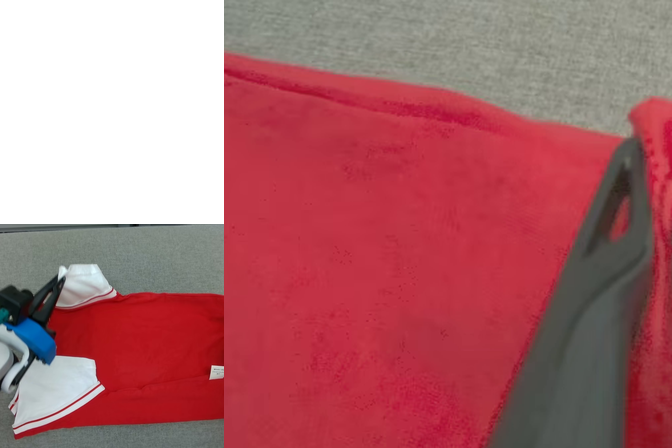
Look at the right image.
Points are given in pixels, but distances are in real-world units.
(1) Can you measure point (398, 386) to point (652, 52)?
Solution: 10.5 cm
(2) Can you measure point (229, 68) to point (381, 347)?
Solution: 9.4 cm
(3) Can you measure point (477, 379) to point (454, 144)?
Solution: 5.8 cm
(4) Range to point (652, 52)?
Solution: 17.0 cm
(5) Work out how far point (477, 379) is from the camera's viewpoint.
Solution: 13.2 cm
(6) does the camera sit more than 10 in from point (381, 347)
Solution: nope
